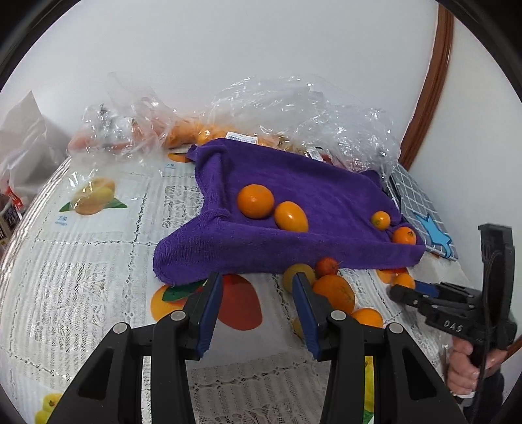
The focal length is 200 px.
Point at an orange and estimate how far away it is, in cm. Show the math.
Position in the image: (290, 218)
Edge pixels: (274, 216), (306, 216)
Span in the image = 306 - 274 = 32 px
Physical span ≈ 3.4 cm
Distance from the camera = focal length × physical span / span in the image = 200 × 3.4 / 32 = 21.2 cm
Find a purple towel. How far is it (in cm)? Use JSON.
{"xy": [339, 201], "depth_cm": 32.0}
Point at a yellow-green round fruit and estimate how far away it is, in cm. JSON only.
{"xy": [299, 267], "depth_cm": 16.5}
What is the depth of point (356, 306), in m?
0.174
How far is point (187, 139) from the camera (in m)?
0.332
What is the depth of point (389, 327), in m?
0.063
